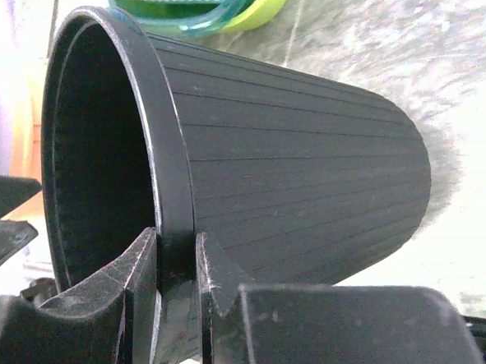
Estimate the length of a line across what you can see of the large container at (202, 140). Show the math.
Physical size ≈ 25.9 cm
Opposite edges: (42, 168), (357, 271)
Size in the image = √((357 − 42)² + (271 − 168)²) = 331 px
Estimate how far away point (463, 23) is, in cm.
33.1
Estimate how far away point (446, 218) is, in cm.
34.5
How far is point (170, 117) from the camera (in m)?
0.150
